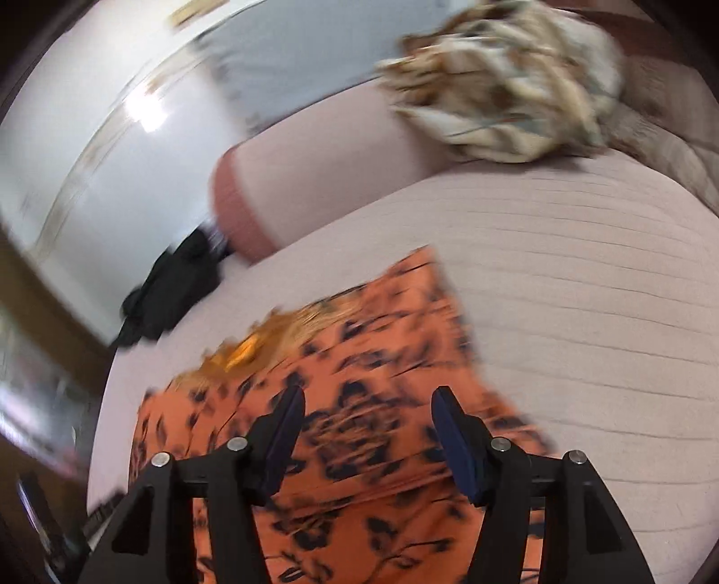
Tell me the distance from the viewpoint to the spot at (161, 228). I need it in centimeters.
About 64 centimeters
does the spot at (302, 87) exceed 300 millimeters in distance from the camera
Yep
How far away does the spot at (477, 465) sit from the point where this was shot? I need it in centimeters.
About 7 centimeters
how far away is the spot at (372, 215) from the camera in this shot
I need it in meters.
About 0.40 meters
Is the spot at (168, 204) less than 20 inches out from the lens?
Nope
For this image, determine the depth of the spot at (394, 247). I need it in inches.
About 12 inches
